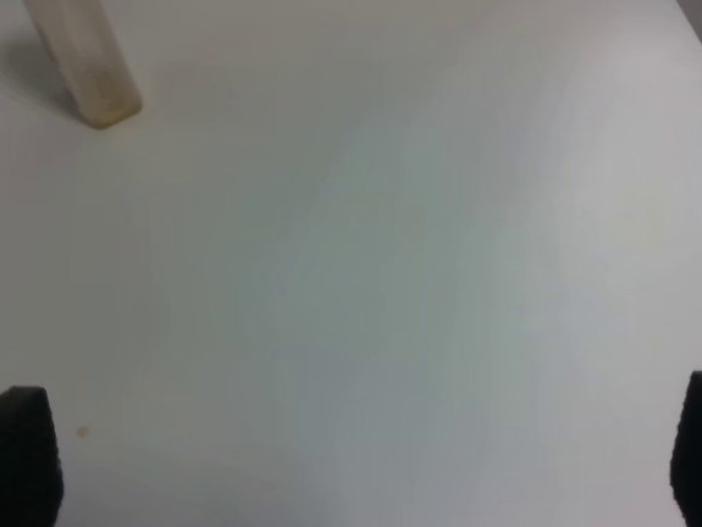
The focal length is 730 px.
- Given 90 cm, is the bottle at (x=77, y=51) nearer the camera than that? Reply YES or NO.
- YES
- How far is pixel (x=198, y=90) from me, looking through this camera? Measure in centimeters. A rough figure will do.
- 52 cm
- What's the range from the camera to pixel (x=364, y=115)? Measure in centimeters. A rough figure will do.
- 49 cm
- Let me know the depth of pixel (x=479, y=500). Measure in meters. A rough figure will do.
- 0.33 m
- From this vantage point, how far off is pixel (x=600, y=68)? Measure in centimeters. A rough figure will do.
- 50 cm
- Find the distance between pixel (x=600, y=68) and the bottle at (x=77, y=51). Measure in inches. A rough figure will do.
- 13 in
